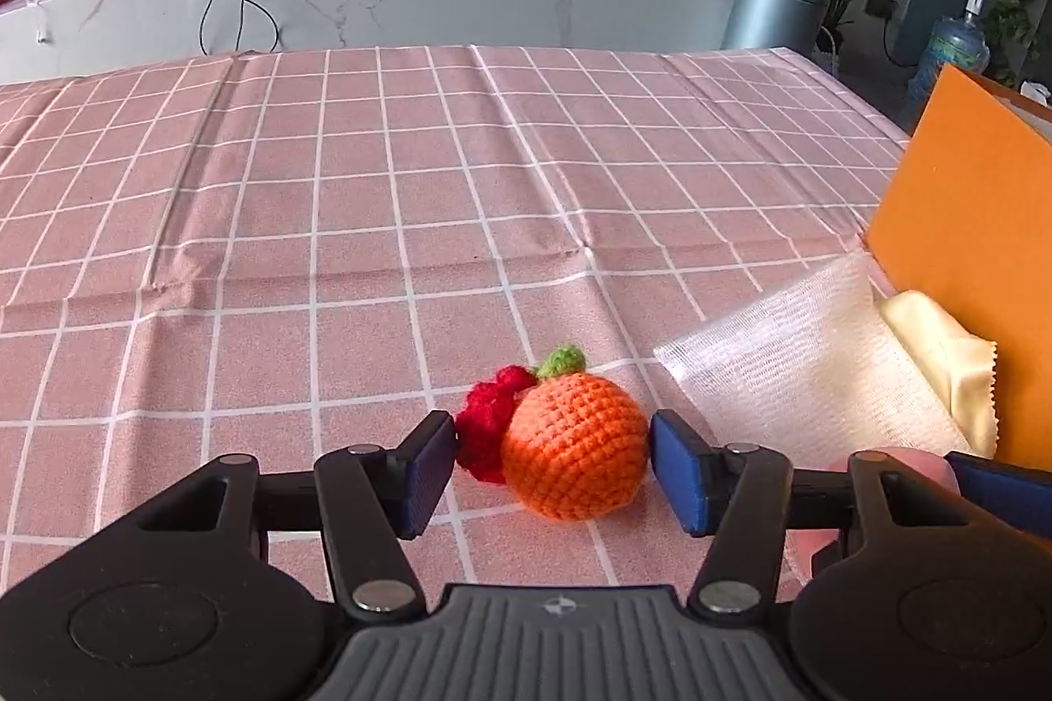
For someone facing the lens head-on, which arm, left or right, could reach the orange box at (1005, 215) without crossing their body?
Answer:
left
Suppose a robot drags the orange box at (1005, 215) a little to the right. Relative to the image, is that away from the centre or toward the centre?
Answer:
away from the centre
